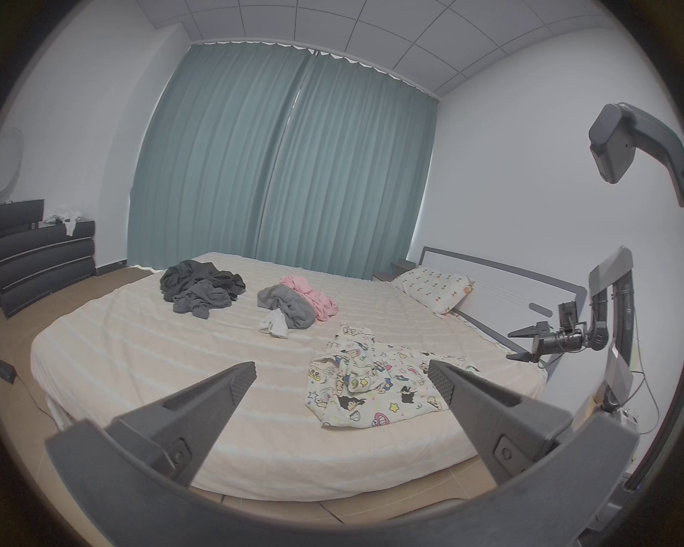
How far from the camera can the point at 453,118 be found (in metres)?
1.49

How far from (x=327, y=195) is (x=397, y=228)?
857mm

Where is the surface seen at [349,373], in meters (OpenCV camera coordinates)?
(0.022, 0.250, 0.426)

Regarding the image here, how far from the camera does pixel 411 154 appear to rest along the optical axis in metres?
1.84

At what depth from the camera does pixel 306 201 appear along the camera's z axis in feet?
5.71

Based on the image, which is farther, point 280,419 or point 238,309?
point 238,309

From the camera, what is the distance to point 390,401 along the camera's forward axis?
0.37 meters

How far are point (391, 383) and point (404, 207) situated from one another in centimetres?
196.3

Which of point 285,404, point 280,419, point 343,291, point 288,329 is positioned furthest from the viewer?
point 343,291

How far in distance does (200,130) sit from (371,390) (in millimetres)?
2453

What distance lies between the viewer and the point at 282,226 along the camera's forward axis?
5.726 feet

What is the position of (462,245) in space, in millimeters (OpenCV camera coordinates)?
(1012, -228, 1355)

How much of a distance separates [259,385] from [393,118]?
8.376ft

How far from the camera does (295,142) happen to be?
61.69 inches

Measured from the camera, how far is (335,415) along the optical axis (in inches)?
11.56

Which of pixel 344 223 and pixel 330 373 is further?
pixel 344 223

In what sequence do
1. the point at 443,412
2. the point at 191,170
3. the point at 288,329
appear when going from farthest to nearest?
the point at 191,170 > the point at 288,329 > the point at 443,412

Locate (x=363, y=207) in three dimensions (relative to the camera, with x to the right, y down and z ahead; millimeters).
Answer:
(242, -693, 1881)

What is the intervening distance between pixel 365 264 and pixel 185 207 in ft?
6.59

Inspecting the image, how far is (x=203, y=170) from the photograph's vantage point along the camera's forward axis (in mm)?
1413

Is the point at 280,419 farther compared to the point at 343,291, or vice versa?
the point at 343,291

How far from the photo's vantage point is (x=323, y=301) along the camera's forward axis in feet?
2.66

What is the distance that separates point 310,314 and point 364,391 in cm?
34.2
